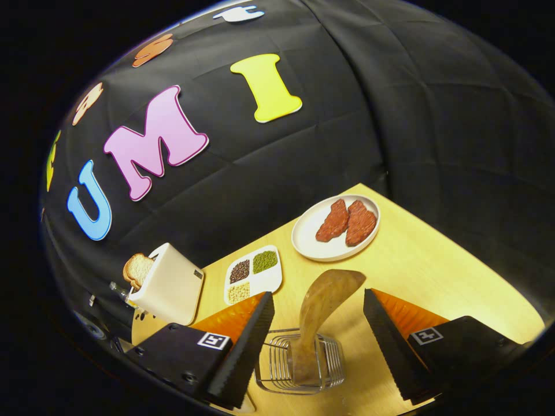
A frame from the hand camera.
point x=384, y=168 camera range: 28.2 inches
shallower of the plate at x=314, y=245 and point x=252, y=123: the plate at x=314, y=245
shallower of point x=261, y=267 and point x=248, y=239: point x=261, y=267
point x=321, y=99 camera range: 21.8 inches
